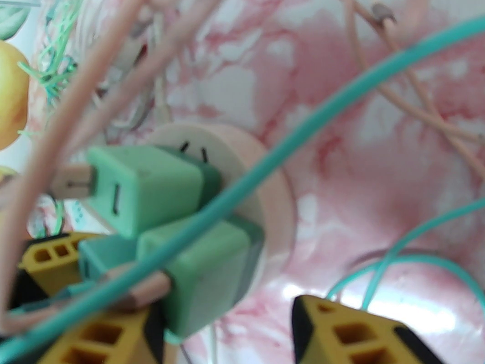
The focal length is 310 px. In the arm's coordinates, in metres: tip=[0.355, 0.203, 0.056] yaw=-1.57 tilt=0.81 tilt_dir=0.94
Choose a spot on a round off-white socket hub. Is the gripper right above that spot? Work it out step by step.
Round off-white socket hub: at (232, 150)
Going straight down, the gripper lands at: (316, 262)
Error right in the picture ~ -0.029 m
Error up in the picture ~ 0.053 m
Picture right, in the arm's axes = (cos(yaw), sin(yaw)) = (cos(-1.57), sin(-1.57)) = (0.001, -1.000)
Picture up, in the arm's axes = (-sin(yaw), cos(yaw)) = (1.000, 0.001)
Move = error right * picture right + error up * picture up = -0.029 * (0.001, -1.000) + 0.053 * (1.000, 0.001) = (0.053, 0.029) m
Target = tip + move = (0.355, 0.203) + (0.053, 0.029) = (0.408, 0.232) m
Length of the move = sqrt(0.053**2 + 0.029**2) = 0.060 m
Lined up (within 0.02 m)? 0.060 >= 0.02, so no
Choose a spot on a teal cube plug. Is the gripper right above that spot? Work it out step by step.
Teal cube plug: at (145, 187)
Going straight down, the gripper lands at: (316, 262)
Error right in the picture ~ -0.029 m
Error up in the picture ~ 0.040 m
Picture right, in the arm's axes = (cos(yaw), sin(yaw)) = (cos(-1.57), sin(-1.57)) = (0.001, -1.000)
Picture up, in the arm's axes = (-sin(yaw), cos(yaw)) = (1.000, 0.001)
Move = error right * picture right + error up * picture up = -0.029 * (0.001, -1.000) + 0.040 * (1.000, 0.001) = (0.040, 0.029) m
Target = tip + move = (0.355, 0.203) + (0.040, 0.029) = (0.395, 0.232) m
Length of the move = sqrt(0.040**2 + 0.029**2) = 0.049 m
Lined up (within 0.02 m)? 0.049 >= 0.02, so no
